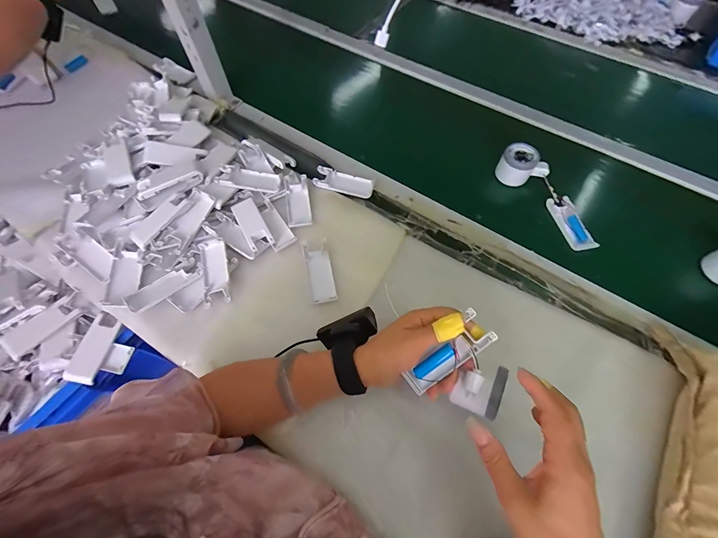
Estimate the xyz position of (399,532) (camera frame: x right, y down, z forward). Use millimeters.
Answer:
(48, 314, 369)

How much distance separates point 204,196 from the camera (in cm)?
49.0

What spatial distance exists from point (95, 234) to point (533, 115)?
0.893 metres

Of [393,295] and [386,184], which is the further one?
[386,184]

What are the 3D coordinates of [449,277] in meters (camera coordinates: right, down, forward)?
(0.140, 0.013, 0.481)

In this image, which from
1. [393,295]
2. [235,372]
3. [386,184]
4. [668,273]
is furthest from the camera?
[668,273]

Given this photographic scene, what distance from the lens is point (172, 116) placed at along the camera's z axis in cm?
57.3

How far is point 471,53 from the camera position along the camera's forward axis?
1.091 metres

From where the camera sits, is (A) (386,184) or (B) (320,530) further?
(A) (386,184)

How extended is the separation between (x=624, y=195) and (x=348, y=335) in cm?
72.5

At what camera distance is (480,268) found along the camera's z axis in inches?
19.22

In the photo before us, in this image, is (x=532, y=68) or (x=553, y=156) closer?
(x=553, y=156)

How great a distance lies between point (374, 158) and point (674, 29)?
2.767 feet

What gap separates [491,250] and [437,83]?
1.390 ft

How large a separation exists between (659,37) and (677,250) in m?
0.585

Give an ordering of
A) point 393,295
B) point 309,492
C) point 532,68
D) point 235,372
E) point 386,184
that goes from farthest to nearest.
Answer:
point 532,68
point 386,184
point 393,295
point 235,372
point 309,492

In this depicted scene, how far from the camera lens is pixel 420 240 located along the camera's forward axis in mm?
507

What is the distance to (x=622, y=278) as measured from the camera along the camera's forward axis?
0.680m

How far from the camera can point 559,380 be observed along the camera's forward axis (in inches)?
17.84

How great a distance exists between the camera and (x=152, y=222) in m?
0.475

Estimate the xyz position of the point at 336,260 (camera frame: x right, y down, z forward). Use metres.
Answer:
(-0.035, -0.013, 0.467)

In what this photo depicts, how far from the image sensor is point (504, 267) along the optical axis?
0.488 metres

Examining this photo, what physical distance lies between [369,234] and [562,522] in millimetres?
387
